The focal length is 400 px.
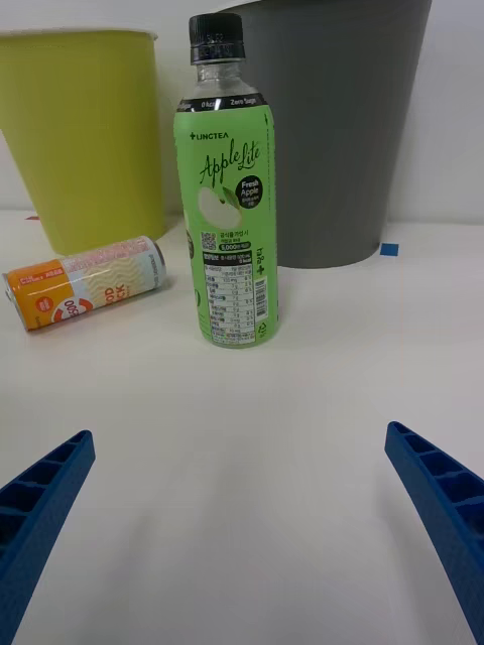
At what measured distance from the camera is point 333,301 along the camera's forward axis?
1.163 ft

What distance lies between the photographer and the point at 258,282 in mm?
275

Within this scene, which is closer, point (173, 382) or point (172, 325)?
point (173, 382)

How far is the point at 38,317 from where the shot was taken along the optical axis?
0.331 meters

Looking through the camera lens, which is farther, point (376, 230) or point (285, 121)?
point (376, 230)

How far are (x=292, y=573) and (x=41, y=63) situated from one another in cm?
44.9

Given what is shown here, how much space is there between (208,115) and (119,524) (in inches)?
8.55

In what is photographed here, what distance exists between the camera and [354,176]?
1.193 ft

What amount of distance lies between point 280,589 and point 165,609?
0.046 m

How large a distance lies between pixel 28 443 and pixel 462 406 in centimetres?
26.0

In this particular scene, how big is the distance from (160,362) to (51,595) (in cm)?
15.8

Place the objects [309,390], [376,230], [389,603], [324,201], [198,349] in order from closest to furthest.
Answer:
[389,603] < [309,390] < [198,349] < [324,201] < [376,230]

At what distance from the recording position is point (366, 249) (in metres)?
0.425

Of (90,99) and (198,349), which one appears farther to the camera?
(90,99)

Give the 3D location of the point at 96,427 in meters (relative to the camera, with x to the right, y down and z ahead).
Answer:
(-0.088, 0.064, 0.241)

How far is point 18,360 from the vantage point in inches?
12.13

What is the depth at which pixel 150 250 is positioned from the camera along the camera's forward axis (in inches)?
14.50

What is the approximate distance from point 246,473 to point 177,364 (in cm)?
10.9

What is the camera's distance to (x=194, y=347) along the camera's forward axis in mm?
308

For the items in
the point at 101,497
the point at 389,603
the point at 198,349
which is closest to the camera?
the point at 389,603

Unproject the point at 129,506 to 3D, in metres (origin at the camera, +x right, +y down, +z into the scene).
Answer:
(-0.055, 0.090, 0.193)

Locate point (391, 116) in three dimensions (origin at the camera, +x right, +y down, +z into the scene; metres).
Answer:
(0.134, -0.184, 0.347)

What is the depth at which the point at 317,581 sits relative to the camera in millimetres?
159
